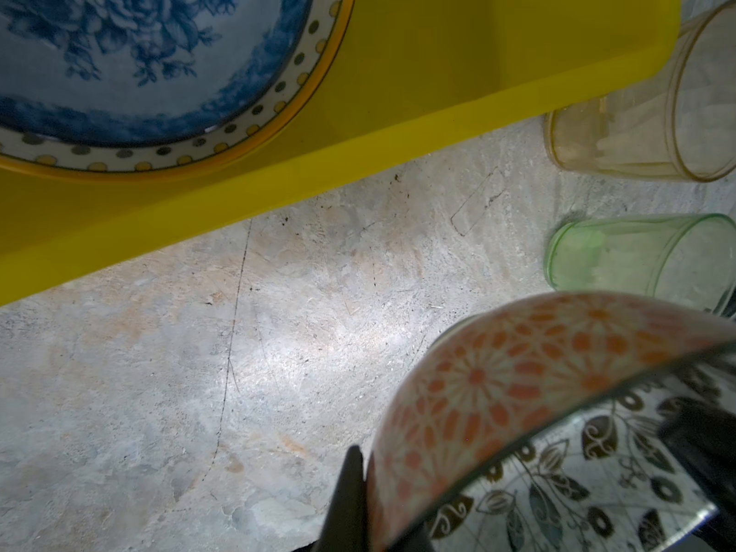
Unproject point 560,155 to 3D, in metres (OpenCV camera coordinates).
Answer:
(0.146, -0.085, 0.238)

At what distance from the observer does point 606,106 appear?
0.626 ft

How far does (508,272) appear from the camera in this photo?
0.861 ft

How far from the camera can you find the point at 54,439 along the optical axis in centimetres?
18.7

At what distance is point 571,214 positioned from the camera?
10.66 inches

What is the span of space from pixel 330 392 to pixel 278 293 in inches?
3.29

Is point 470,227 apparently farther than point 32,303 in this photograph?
Yes

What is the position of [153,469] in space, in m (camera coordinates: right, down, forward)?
(-0.146, 0.124, 0.209)

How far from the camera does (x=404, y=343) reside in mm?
246

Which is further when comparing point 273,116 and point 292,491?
point 292,491

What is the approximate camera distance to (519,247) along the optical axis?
26.1cm

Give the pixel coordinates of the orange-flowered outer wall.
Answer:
[529, 382]

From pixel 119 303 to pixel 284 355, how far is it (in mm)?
102

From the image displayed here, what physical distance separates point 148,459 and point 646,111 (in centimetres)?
36.1

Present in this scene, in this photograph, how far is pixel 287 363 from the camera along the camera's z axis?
22.2cm

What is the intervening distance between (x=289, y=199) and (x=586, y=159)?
0.709 feet

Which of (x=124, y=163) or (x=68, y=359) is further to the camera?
(x=68, y=359)

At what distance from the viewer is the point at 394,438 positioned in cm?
6.9
